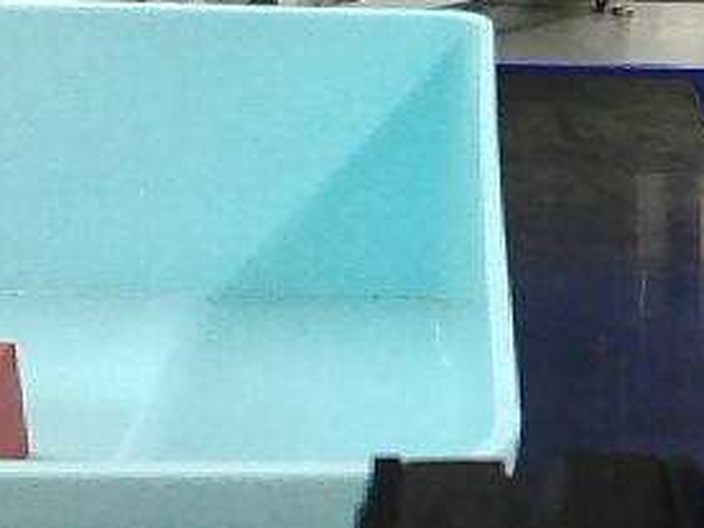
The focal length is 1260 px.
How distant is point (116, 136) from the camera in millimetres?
399

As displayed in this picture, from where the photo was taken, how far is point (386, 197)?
0.402 m

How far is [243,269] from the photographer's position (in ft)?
1.364

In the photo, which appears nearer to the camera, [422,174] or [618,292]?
[422,174]

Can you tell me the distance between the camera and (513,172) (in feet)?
1.729

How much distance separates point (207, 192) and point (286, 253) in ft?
0.104

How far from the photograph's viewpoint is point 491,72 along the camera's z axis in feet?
1.098

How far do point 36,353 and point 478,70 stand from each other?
0.513ft

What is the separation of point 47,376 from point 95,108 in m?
0.081

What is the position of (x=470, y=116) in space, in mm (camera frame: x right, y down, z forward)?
(35, -44, 370)

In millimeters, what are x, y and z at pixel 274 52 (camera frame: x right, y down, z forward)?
(-23, -64, 385)

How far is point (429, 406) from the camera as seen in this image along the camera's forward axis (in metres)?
0.362

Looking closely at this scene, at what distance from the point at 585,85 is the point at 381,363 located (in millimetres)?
284

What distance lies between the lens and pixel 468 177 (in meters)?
0.362

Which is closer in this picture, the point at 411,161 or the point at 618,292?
the point at 411,161

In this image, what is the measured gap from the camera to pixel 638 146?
1.816ft

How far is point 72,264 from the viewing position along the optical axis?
0.419 m

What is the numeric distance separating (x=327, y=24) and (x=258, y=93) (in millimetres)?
30

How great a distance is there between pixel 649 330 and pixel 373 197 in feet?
0.333

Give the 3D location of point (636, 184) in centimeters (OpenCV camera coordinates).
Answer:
(11.8, -3.3, 51.7)
